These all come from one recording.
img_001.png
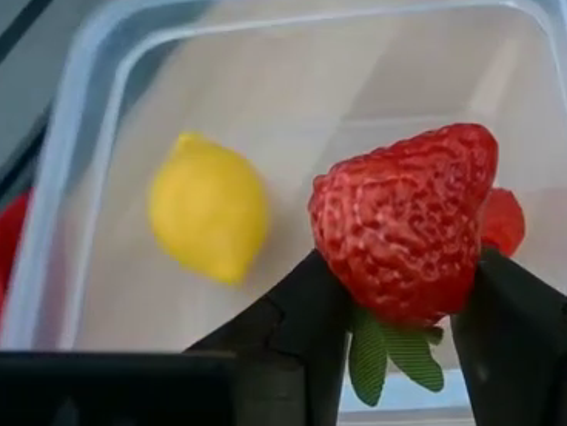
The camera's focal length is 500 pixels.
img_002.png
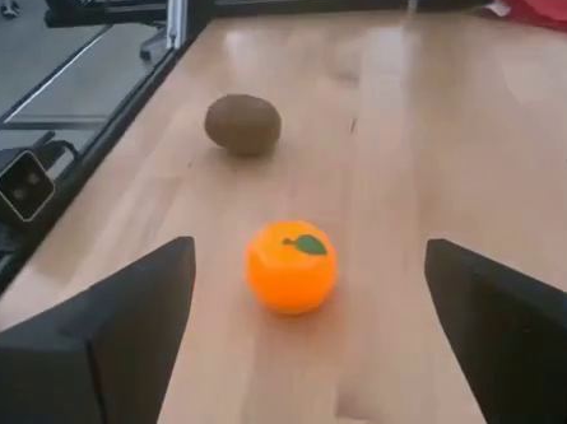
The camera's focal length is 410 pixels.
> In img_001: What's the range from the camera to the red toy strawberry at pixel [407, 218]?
I'd say 73 millimetres.
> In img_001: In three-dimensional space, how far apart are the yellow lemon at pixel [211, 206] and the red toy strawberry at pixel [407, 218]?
Estimated: 110 millimetres.
